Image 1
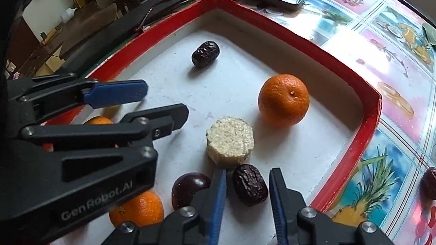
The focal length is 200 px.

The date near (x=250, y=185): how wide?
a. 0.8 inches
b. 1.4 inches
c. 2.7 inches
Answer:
a. 0.8 inches
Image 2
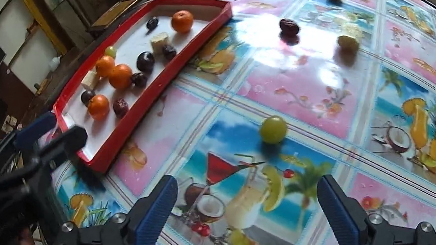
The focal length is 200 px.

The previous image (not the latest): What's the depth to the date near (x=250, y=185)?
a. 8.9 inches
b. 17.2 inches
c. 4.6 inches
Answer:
c. 4.6 inches
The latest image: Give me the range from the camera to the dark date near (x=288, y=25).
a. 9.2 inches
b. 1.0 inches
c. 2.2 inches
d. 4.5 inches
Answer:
a. 9.2 inches
